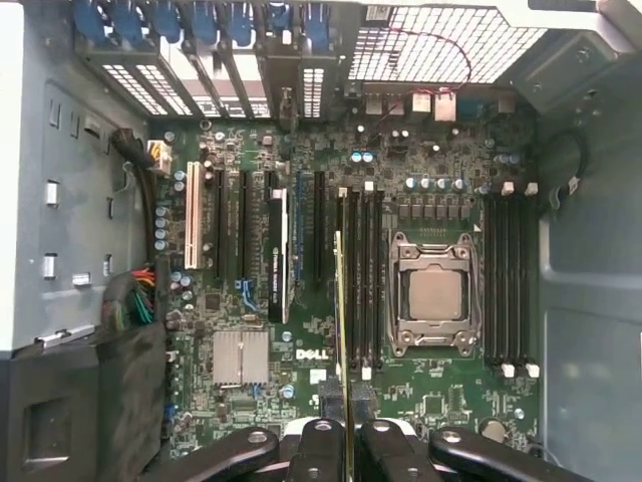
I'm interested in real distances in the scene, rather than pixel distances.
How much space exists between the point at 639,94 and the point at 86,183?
33.5 cm

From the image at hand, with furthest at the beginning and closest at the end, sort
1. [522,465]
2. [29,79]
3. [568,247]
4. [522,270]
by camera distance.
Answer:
[522,270] > [568,247] > [29,79] > [522,465]

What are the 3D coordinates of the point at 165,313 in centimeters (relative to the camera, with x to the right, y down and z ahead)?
(-12.3, 5.3, 31.7)

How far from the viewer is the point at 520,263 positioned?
0.334m

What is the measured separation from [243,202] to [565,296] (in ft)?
0.859

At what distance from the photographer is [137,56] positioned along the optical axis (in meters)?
0.227

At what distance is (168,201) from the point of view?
326 millimetres

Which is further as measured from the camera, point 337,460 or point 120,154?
point 120,154

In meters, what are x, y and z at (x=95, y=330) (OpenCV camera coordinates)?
(-0.140, 0.053, 0.247)

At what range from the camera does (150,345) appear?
27.4 centimetres

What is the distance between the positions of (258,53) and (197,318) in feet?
0.681

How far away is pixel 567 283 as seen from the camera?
0.988 feet

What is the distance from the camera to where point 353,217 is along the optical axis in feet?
1.081

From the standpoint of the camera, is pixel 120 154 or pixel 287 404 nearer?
pixel 120 154

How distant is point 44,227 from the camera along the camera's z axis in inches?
7.97

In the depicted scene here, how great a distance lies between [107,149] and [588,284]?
1.132 feet

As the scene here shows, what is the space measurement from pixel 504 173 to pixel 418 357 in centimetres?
17.2

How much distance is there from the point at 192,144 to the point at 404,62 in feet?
0.589

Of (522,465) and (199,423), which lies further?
(199,423)

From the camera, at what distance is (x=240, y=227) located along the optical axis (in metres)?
0.324

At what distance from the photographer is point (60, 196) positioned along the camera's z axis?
0.215 metres

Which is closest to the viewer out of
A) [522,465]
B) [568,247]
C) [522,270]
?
[522,465]

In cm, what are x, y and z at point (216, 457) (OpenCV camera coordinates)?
(-2.5, 5.2, 9.7)
